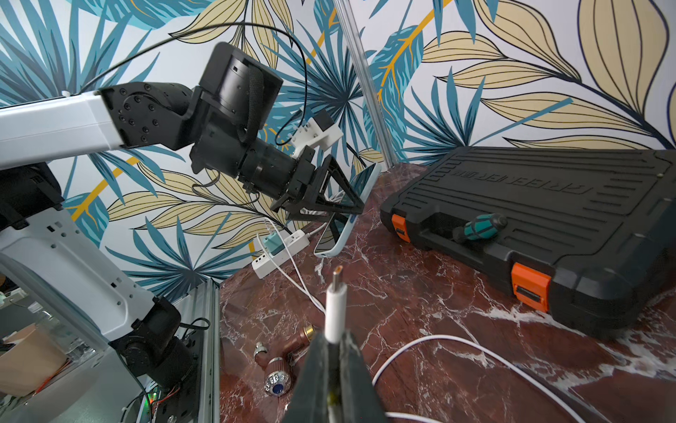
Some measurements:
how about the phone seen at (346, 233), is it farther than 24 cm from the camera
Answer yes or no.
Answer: yes
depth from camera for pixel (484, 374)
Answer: Its depth is about 27.0 cm.
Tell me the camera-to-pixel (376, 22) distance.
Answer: About 66.4 cm from the camera.
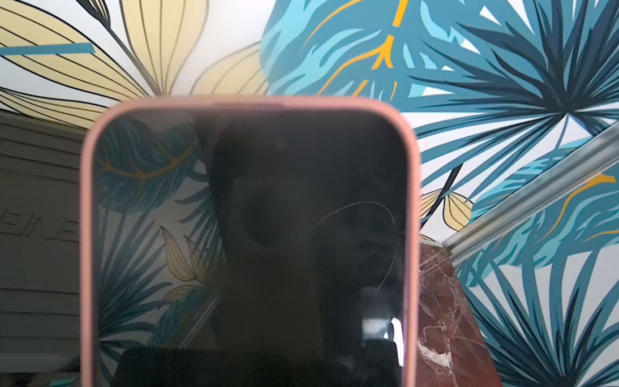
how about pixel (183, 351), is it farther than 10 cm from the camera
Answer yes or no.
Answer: no
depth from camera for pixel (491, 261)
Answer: Its depth is about 75.5 cm.
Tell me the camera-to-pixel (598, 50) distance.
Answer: About 52.3 cm from the camera.
